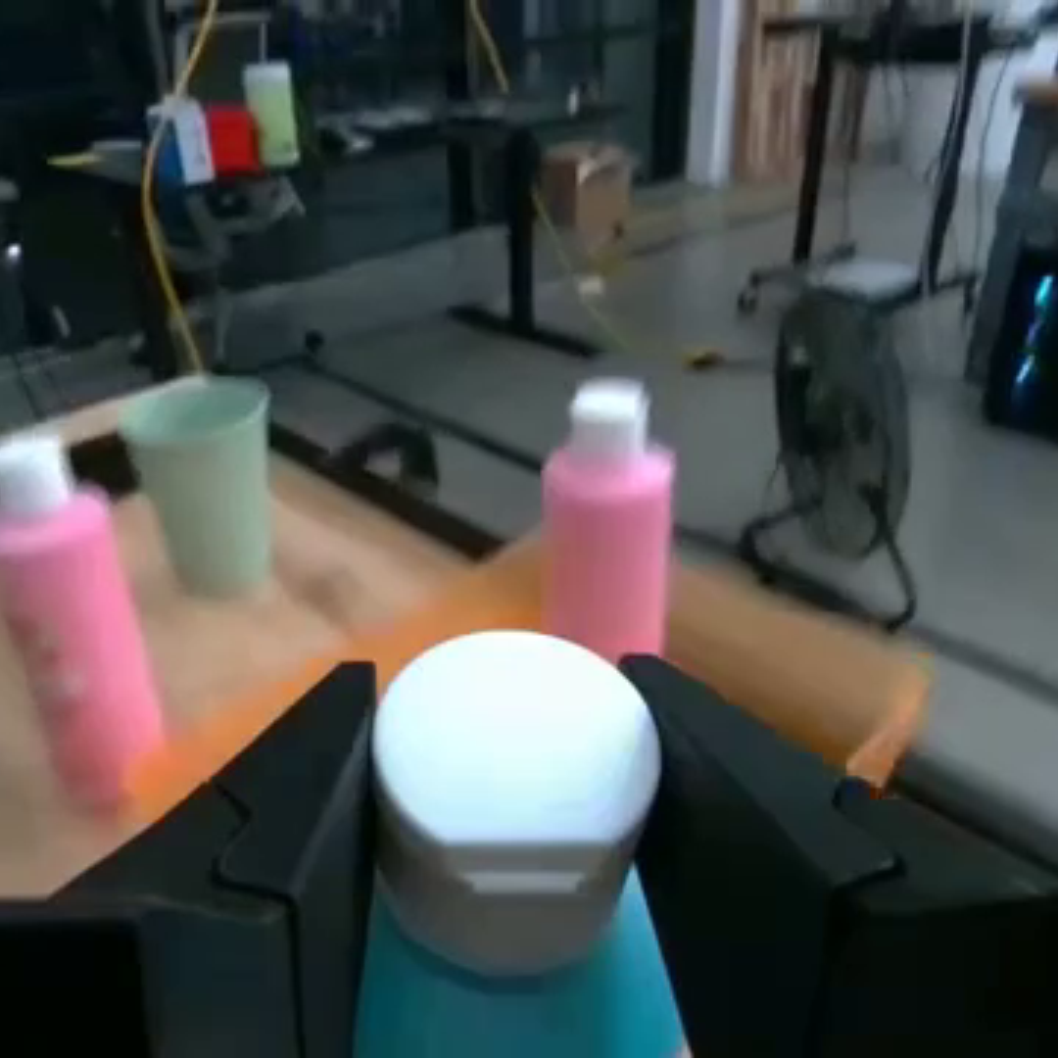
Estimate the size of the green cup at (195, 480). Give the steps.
Physical size: about 12.5 cm
Edge pixels: (195, 380), (195, 592)
Size in pixels = 592 - 380 = 212 px
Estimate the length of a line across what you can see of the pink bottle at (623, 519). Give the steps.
Physical size: about 4.9 cm
Edge pixels: (546, 516), (672, 522)
Size in pixels = sqrt((672 - 546)^2 + (522 - 516)^2) = 126 px
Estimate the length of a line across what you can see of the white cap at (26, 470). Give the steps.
Physical size: about 3.0 cm
Edge pixels: (19, 440), (38, 517)
Size in pixels = sqrt((38 - 19)^2 + (517 - 440)^2) = 79 px
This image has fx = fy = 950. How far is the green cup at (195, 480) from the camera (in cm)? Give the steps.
Depth = focal length * physical size / size in pixels = 950 * 12.5 / 212 = 56.0 cm
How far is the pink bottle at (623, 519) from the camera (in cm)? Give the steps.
Depth = focal length * physical size / size in pixels = 950 * 4.9 / 126 = 36.9 cm
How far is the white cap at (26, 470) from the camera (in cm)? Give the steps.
Depth = focal length * physical size / size in pixels = 950 * 3.0 / 79 = 36.1 cm
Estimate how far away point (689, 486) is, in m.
2.402
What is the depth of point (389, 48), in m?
3.952
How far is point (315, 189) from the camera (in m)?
3.875
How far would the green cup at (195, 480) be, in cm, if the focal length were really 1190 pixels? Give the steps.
Depth = focal length * physical size / size in pixels = 1190 * 12.5 / 212 = 70.2 cm
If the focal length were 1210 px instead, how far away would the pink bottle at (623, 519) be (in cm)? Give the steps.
Depth = focal length * physical size / size in pixels = 1210 * 4.9 / 126 = 47.1 cm
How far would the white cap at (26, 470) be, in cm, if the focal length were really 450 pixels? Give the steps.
Depth = focal length * physical size / size in pixels = 450 * 3.0 / 79 = 17.1 cm
